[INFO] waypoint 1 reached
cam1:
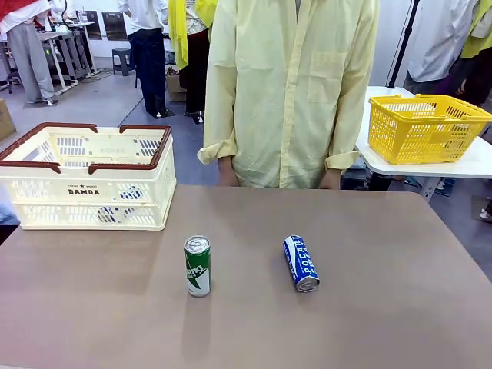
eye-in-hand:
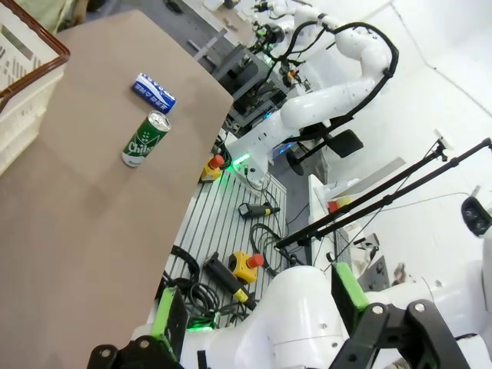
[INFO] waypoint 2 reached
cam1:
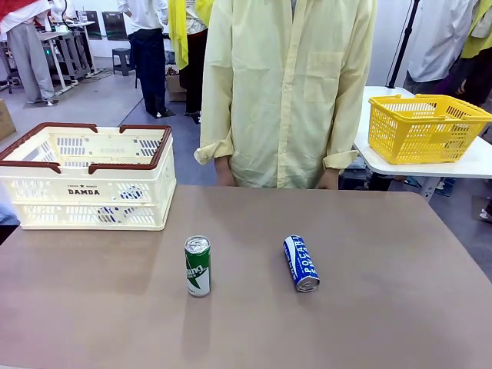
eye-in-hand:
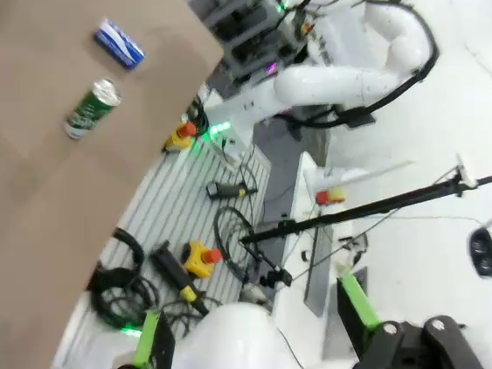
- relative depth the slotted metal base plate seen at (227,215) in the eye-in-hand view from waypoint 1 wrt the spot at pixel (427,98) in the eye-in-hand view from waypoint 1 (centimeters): -147.2
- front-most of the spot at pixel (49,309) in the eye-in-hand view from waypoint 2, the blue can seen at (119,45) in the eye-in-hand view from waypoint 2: spot at pixel (49,309) in the eye-in-hand view from waypoint 2
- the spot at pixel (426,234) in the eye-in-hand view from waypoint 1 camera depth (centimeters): 163.3
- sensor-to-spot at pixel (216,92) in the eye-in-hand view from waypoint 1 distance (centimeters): 121.9
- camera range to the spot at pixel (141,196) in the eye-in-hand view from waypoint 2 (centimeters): 70.3
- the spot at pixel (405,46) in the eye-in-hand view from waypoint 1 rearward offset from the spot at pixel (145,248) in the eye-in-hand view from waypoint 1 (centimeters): 202.3
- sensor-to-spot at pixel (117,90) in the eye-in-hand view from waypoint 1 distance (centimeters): 67.7
